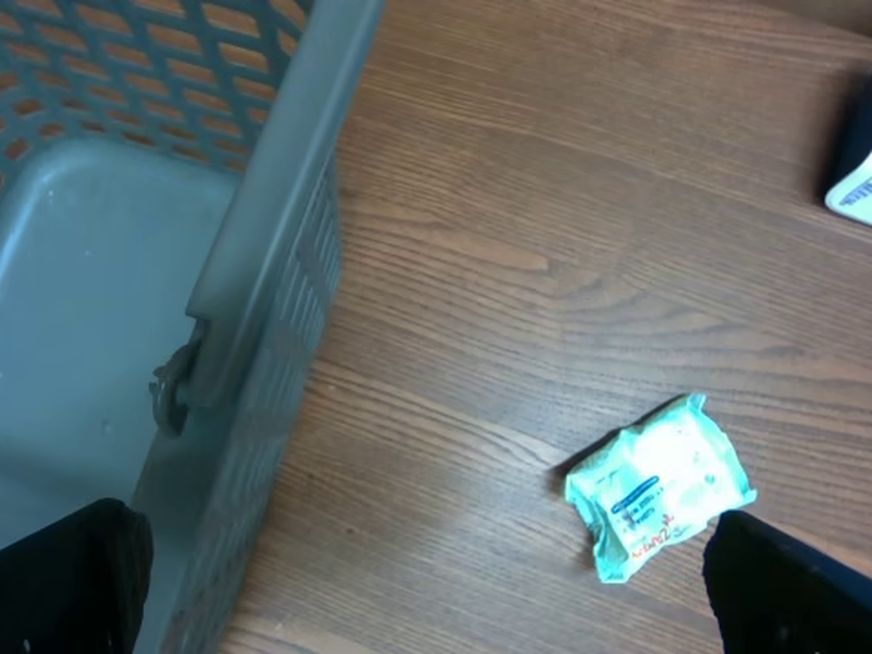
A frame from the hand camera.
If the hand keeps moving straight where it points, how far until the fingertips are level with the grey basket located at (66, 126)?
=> 34 cm.
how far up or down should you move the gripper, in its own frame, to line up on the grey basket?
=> 2 cm up.
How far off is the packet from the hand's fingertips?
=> 32 cm.
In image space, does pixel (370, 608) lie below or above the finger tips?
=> Below.
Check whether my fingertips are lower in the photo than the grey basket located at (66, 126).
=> Yes.
